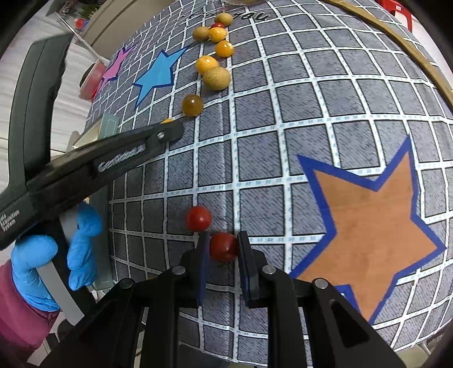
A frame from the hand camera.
In terms of distance from the viewer, the red cherry tomato near (198,219) is, compared with the blue star near (159,74), closer.
In this shot, the vertical image direction of the blue star near (159,74) with respect to the red cherry tomato near (198,219) is up.
